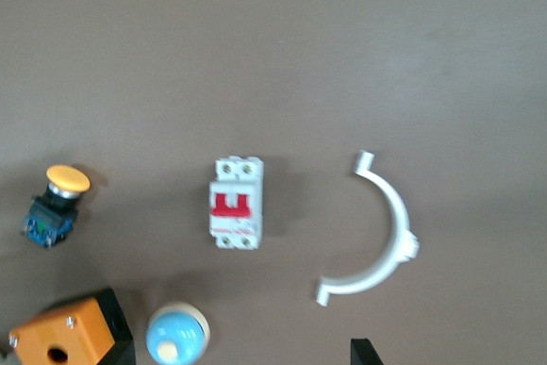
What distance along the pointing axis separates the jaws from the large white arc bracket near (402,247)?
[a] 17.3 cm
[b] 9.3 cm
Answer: a
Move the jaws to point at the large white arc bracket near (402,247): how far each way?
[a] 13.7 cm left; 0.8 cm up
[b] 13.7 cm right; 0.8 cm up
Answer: b
